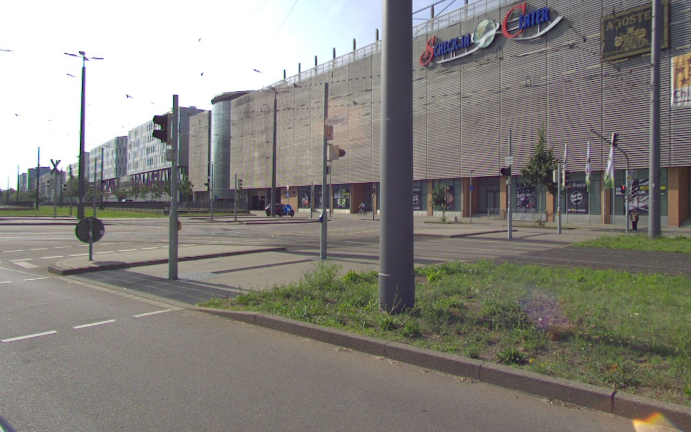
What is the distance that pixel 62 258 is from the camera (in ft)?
46.2

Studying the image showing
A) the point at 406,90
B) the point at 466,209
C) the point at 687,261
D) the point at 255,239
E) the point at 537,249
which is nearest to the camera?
the point at 406,90

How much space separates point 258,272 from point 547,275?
6100mm

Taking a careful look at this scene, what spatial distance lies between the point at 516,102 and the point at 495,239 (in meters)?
30.1

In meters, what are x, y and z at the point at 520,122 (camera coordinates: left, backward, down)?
(-17.66, -46.67, -9.14)

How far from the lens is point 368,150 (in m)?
67.2

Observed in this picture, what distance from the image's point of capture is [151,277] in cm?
1018

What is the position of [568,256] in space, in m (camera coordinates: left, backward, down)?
(-7.04, -14.62, 1.23)

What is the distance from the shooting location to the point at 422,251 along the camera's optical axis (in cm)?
1623

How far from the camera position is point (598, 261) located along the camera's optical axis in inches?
504

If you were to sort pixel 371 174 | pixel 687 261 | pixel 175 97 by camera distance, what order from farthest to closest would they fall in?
pixel 371 174 → pixel 687 261 → pixel 175 97

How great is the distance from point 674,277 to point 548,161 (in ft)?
94.6

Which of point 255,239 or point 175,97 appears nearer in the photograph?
point 175,97

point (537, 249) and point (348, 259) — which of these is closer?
point (348, 259)

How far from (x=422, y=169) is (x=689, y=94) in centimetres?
2934

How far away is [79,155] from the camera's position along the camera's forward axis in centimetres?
3827

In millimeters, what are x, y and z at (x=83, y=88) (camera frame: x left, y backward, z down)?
(20210, -38336, -9679)

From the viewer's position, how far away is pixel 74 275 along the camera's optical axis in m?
10.6

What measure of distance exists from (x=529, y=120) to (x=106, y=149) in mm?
37694

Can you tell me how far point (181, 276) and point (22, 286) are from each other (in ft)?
8.89

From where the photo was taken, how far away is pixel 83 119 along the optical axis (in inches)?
1512

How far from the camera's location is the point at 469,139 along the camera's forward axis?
169 ft

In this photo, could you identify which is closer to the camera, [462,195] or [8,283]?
[8,283]
